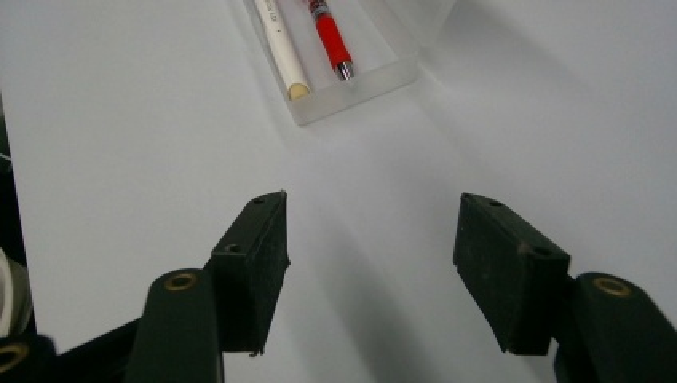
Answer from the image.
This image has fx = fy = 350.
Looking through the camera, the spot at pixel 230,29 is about 22.7 centimeters away.
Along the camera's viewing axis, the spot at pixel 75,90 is 22.4 centimeters out.
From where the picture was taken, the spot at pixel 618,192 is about 14.4 centimeters away.
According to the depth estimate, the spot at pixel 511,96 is 17.3 centimeters from the camera.
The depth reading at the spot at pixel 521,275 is 7.0 centimeters.
